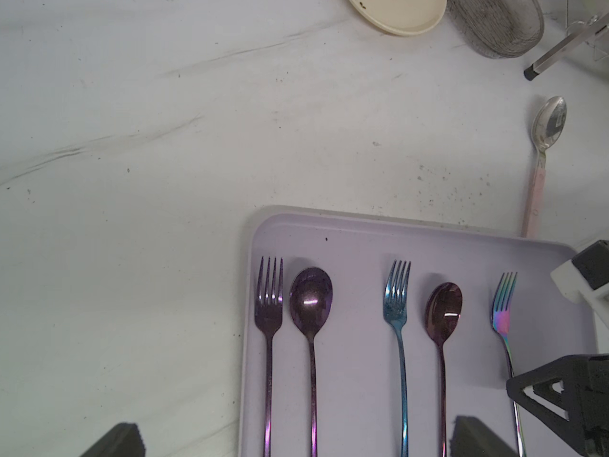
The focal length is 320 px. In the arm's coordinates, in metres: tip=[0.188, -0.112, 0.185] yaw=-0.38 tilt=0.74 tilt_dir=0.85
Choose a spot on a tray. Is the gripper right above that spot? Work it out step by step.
Tray: at (355, 239)
Where the gripper would land: (212, 364)
Offset right in the image ~ 0.132 m
Offset up in the image ~ 0.104 m
Image right, in the arm's axes = (cos(yaw), sin(yaw)) = (cos(-0.38), sin(-0.38)) = (0.929, -0.371)
Image up, in the arm's axes = (-sin(yaw), cos(yaw)) = (0.371, 0.929)
Move = offset right * image right + offset up * image up = 0.132 * (0.929, -0.371) + 0.104 * (0.371, 0.929) = (0.161, 0.048) m
New position = tip + move = (0.188, -0.112) + (0.161, 0.048) = (0.349, -0.064) m
Length of the move = sqrt(0.161**2 + 0.048**2) = 0.168 m
Lined up (within 0.02 m)? 0.168 >= 0.02, so no
